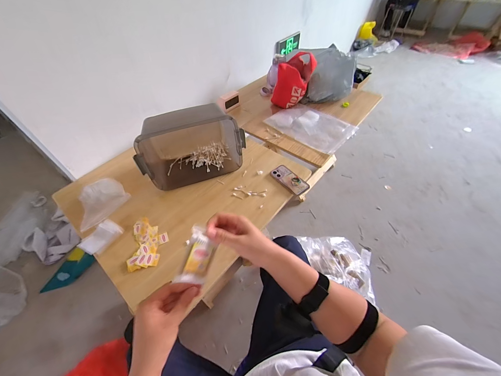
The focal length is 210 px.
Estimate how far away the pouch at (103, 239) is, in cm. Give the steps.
Edges: (85, 252), (116, 223)
True size ≈ 14.7 cm
Apparent size = √((116 − 85)² + (252 − 223)²) = 42 px
Distance from the camera = focal length × true size ÷ apparent size = 210 × 14.7 ÷ 42 = 73.5 cm
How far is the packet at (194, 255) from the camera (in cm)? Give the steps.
Edges: (202, 227), (182, 283)
True size ≈ 9.6 cm
Apparent size = √((202 − 182)² + (283 − 227)²) = 59 px
Distance from the camera = focal length × true size ÷ apparent size = 210 × 9.6 ÷ 59 = 34.2 cm
